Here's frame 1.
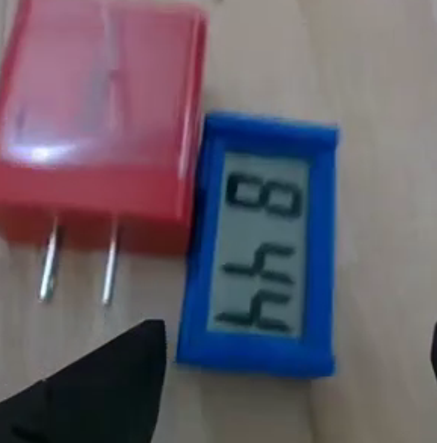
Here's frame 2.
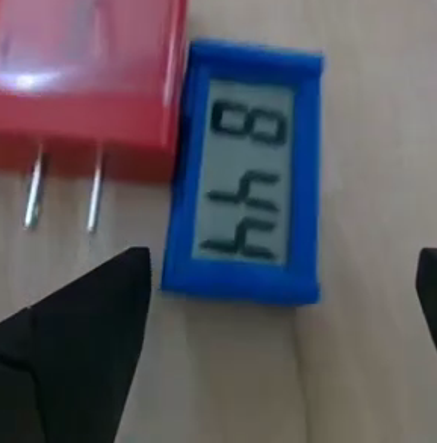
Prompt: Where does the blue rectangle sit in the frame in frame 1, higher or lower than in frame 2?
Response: lower

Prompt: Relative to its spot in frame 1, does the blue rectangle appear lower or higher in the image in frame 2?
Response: higher

